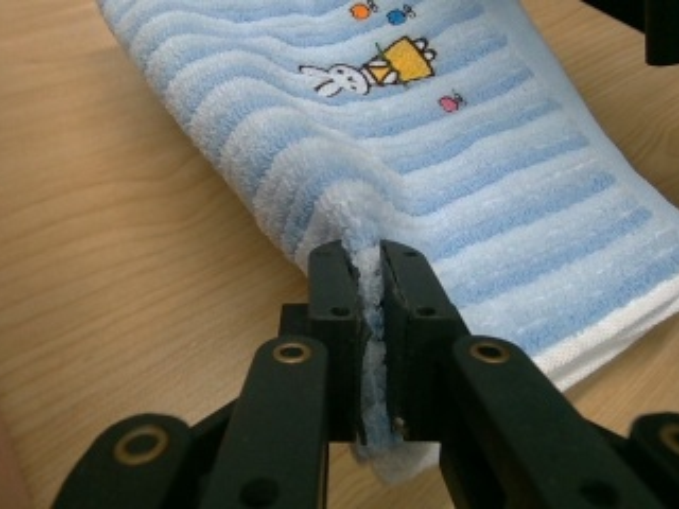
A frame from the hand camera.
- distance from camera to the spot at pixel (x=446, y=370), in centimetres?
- 7.4 cm
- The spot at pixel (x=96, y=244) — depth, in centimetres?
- 16.7 cm
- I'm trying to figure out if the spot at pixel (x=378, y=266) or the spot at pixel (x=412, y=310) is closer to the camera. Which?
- The spot at pixel (x=412, y=310)
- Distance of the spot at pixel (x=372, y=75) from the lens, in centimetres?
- 19.0 cm
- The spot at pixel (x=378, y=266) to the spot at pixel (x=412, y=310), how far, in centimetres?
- 2.4 cm
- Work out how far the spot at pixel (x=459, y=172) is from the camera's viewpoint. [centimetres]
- 17.4 cm
